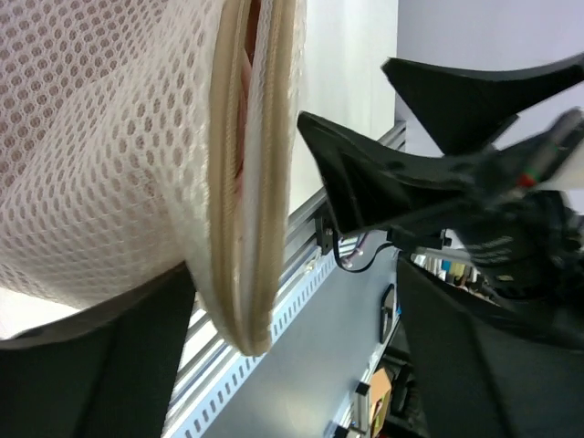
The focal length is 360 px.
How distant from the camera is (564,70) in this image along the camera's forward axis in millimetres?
189

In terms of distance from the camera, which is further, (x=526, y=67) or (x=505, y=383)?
(x=526, y=67)

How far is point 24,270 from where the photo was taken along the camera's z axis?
14.3cm

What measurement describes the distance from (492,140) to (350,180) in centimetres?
10.0

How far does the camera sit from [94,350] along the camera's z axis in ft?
0.245

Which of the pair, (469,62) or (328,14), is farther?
(469,62)

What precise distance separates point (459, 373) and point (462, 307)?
0.056ft

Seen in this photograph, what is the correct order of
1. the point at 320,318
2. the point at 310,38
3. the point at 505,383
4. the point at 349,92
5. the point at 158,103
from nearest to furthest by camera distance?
the point at 505,383 < the point at 158,103 < the point at 310,38 < the point at 349,92 < the point at 320,318

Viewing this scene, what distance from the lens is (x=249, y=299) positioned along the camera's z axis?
119 mm

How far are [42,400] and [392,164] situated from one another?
15.4 centimetres

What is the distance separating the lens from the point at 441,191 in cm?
15.3

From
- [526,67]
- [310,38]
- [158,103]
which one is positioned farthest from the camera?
[526,67]

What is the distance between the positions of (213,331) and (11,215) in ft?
0.745

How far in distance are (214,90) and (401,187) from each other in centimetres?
10.5

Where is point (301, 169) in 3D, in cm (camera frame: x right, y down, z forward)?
(0.5, -6.0, 41.7)

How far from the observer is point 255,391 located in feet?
1.362

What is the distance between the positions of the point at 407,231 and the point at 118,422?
0.455ft

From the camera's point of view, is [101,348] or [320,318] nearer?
[101,348]

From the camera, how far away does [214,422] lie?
0.355 m

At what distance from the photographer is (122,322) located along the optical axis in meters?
0.087

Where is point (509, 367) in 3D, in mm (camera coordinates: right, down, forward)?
(42, 29, 69)

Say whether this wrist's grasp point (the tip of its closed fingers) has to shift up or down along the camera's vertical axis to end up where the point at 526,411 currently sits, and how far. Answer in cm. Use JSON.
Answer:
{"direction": "down", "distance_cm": 1.7}

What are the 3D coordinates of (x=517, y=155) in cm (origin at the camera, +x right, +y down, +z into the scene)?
(9.5, -2.8, 15.3)

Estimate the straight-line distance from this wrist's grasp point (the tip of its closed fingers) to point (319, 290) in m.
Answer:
0.383

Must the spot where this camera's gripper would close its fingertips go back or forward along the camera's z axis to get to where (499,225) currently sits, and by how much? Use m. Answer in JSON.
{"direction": "forward", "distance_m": 0.034}

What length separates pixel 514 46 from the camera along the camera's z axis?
0.598 metres

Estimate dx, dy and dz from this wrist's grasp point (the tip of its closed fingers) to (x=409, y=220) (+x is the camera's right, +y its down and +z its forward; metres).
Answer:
(0.054, -0.019, 0.019)
